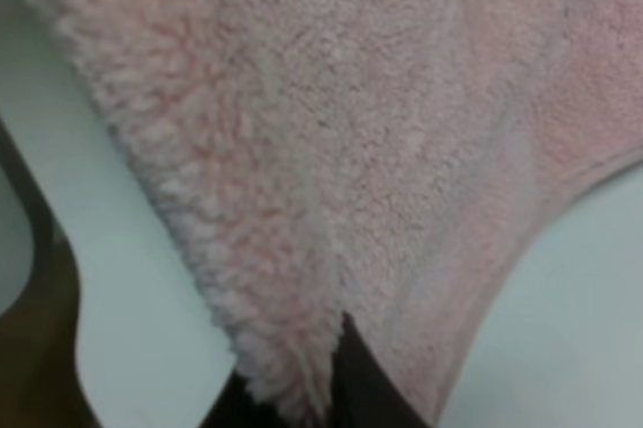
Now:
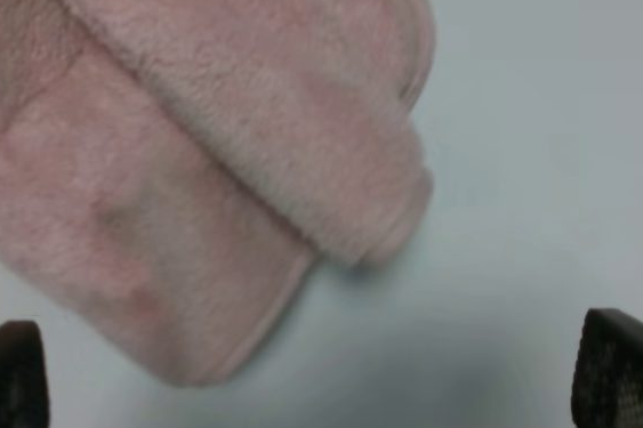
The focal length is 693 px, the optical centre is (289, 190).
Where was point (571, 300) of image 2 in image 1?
out of view
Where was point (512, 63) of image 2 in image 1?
out of view
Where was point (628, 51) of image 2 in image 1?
out of view
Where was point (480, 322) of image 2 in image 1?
out of view
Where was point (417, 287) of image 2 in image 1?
out of view
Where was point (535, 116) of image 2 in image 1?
out of view
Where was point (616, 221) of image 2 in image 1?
out of view
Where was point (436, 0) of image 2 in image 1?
out of view
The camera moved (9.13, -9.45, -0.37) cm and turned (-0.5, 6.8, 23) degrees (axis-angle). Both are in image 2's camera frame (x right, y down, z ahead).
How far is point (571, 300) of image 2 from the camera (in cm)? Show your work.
In image 1: out of view, so can't triangulate
Estimated depth ≈ 29.1 cm
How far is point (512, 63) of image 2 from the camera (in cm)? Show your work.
In image 1: out of view, so can't triangulate
Estimated depth ≈ 25.8 cm
